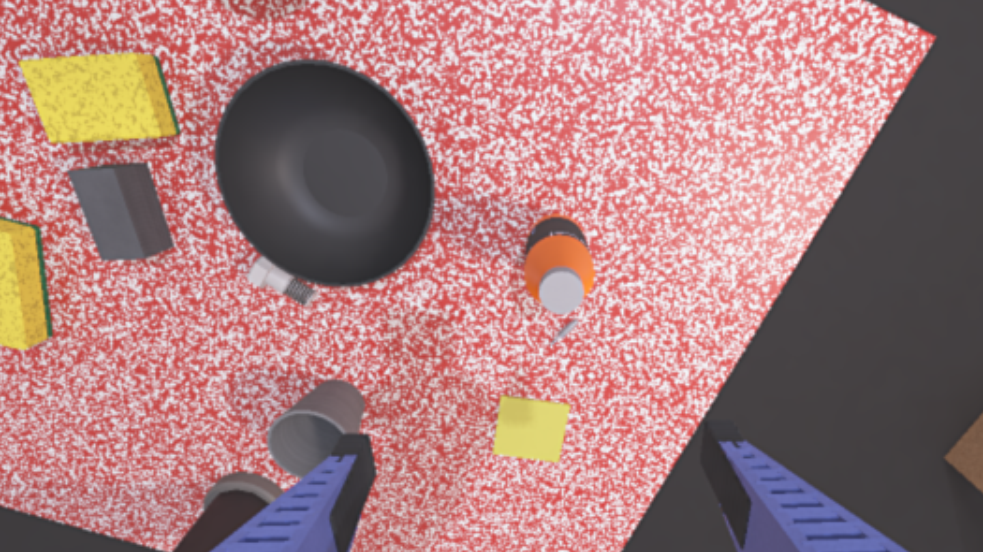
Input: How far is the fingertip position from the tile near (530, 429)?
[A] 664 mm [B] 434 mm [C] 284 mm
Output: B
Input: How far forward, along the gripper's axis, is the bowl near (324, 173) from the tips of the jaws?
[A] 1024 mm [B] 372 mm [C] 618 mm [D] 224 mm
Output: B
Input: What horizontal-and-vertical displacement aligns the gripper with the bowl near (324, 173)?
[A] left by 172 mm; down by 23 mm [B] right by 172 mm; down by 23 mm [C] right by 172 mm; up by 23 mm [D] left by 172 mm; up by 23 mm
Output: D
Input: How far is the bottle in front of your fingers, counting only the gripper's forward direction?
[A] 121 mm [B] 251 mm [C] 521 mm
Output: B
